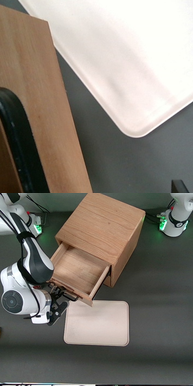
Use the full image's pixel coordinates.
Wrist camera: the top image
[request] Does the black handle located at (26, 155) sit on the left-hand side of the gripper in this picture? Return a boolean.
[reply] True
